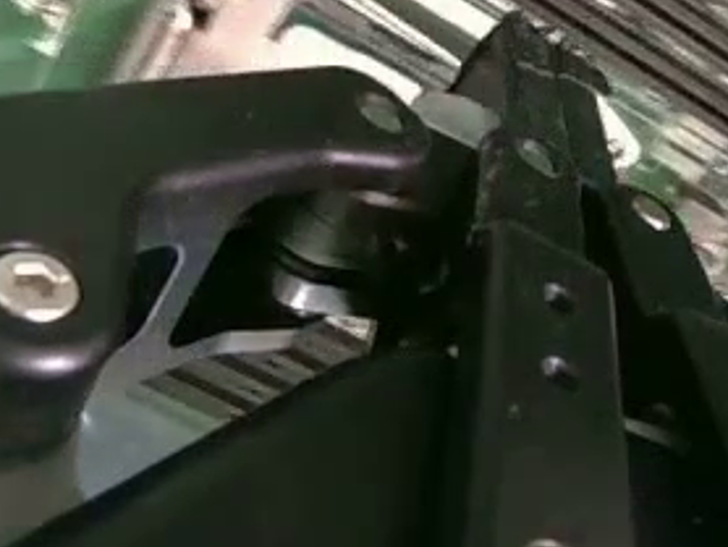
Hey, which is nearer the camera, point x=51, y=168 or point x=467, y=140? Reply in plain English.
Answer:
That's point x=51, y=168.
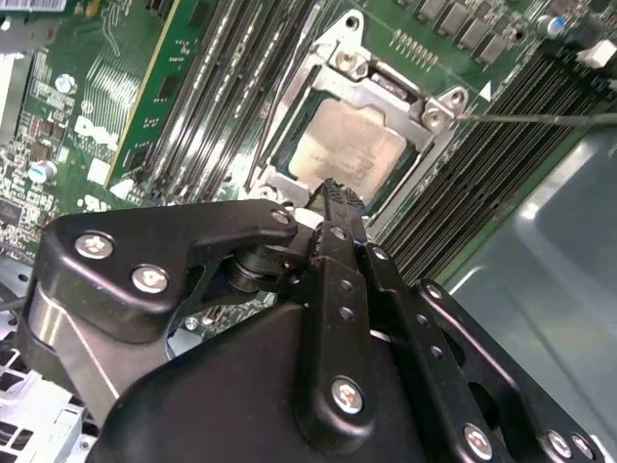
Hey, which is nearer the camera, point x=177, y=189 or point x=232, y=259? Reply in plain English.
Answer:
That's point x=232, y=259.
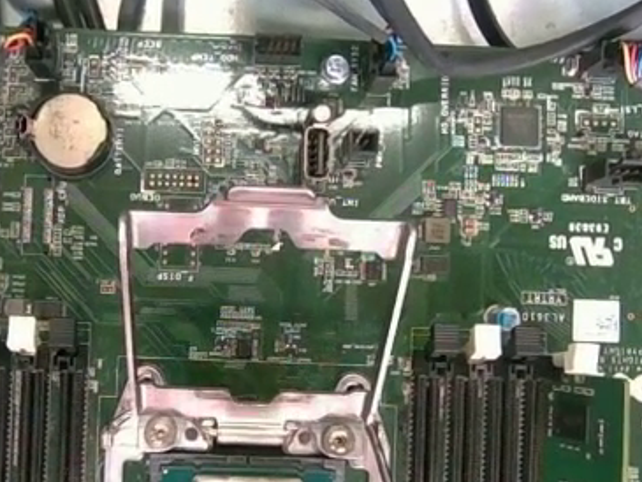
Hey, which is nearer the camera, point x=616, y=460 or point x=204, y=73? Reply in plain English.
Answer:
That's point x=616, y=460.
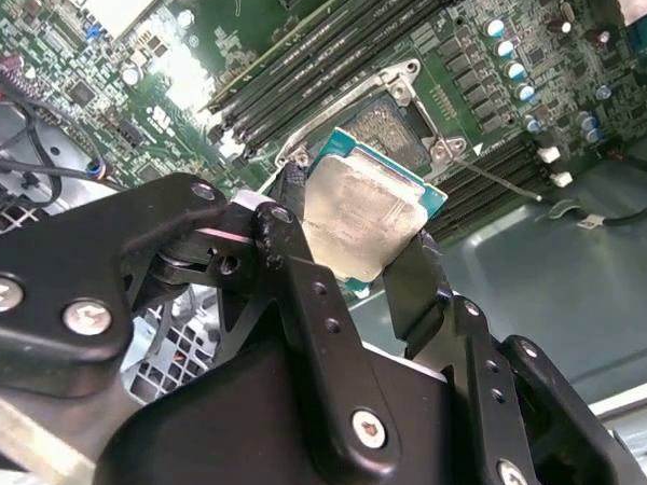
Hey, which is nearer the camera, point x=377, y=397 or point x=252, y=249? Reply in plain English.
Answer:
That's point x=377, y=397.
